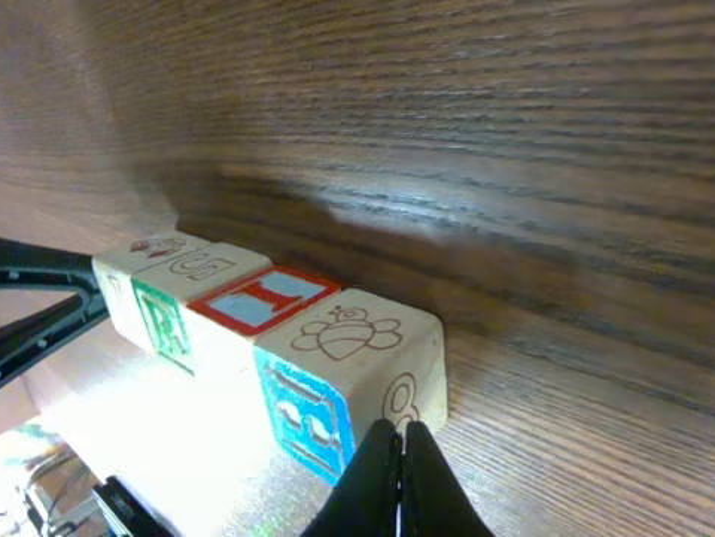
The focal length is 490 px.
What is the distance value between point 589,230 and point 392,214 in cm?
4.3

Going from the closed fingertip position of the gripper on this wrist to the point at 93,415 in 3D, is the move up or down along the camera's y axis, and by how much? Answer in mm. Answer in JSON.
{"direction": "down", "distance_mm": 99}

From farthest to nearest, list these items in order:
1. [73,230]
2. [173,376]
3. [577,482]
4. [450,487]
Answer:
[73,230] > [173,376] > [577,482] > [450,487]

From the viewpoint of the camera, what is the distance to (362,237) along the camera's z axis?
4.56 inches

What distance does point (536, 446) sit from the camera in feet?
0.33

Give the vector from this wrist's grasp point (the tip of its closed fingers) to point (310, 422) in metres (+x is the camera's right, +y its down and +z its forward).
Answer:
(-0.017, -0.003, 0.005)

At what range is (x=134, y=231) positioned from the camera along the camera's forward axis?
21.6cm

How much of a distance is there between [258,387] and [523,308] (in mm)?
60

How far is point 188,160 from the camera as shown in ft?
0.53

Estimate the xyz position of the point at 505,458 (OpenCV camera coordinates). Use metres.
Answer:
(0.034, 0.044, 0.109)

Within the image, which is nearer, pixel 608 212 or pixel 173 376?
pixel 608 212

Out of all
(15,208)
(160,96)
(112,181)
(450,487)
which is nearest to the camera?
(450,487)

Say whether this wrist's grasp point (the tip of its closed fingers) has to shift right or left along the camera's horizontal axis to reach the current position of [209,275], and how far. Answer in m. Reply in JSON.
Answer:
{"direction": "left", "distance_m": 0.049}

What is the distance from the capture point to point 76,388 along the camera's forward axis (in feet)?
1.53

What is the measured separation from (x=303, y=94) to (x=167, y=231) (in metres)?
0.09

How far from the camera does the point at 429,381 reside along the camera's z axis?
108 millimetres

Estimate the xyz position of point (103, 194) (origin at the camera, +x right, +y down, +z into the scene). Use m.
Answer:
(-0.114, -0.033, 0.226)

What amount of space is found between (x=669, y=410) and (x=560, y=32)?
0.06m

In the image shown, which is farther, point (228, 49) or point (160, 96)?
point (160, 96)

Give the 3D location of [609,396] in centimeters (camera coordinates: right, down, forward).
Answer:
(4.6, 2.3, 8.5)

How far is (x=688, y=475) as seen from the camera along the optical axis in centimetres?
7.9

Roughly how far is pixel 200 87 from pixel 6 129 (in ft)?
0.73

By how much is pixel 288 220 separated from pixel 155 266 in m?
0.05

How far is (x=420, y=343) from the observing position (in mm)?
102

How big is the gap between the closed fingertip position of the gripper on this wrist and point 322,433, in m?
0.01

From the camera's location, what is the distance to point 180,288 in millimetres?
132

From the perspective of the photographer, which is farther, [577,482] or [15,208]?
[15,208]
